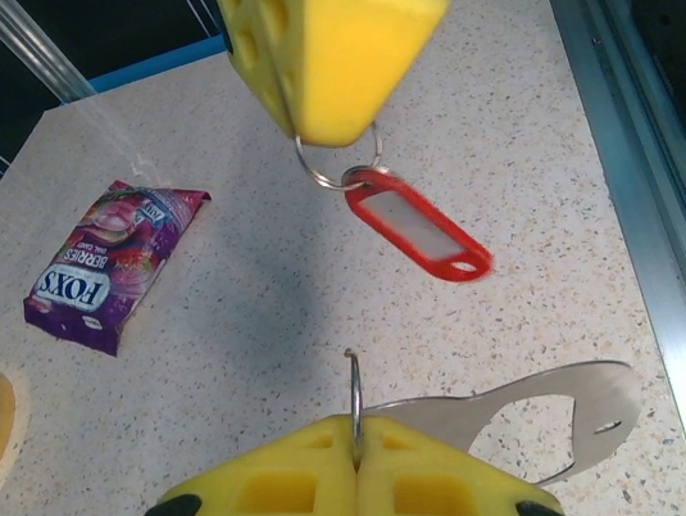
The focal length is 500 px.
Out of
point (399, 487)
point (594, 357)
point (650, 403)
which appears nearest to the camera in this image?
point (399, 487)

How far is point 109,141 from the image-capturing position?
2.039 feet

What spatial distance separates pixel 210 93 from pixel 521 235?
42.7 cm

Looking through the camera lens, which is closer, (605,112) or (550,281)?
(550,281)

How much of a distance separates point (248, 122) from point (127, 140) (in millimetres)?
177

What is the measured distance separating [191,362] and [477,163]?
0.855 ft

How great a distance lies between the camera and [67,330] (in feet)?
1.413

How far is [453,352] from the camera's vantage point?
299 millimetres

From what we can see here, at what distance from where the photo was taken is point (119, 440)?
352 mm

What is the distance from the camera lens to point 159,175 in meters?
0.535

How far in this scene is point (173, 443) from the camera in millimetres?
334

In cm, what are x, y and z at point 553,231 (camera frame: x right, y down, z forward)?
(13.6, -1.7, 32.0)

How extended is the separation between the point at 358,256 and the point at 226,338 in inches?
4.52

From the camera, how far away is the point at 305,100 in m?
0.108

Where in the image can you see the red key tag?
[419, 227]

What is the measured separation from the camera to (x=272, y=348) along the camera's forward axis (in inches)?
13.75

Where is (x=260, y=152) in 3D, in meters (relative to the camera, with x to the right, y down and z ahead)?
(-0.080, -0.103, 0.490)

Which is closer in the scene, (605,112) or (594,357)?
(594,357)

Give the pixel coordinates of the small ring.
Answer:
[323,179]
